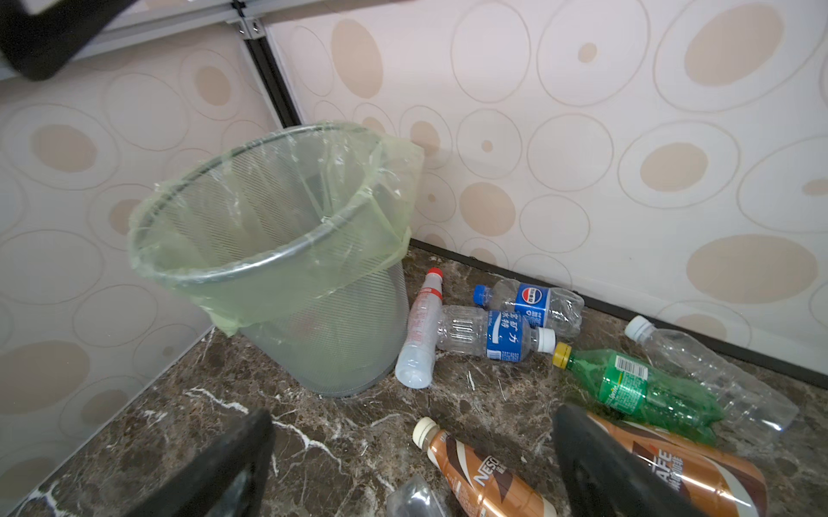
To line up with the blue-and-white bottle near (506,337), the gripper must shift right.
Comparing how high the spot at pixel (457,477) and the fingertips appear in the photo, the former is lower.
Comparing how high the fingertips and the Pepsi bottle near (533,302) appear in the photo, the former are lower.
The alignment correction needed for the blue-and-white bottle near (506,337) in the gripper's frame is 12.8 cm right and 18.0 cm down.
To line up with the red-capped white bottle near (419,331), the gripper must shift right.
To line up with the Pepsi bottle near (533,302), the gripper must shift right.
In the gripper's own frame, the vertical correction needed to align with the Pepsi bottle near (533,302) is 15.9 cm down.
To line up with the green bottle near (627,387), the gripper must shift right.
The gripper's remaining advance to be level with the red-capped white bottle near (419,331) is 26.0 cm.
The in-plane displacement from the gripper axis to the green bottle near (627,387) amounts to 24.5 cm right and 18.5 cm down.
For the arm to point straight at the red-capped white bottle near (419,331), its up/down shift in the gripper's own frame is 18.8 cm down.
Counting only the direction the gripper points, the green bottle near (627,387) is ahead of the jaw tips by 16.5 cm.
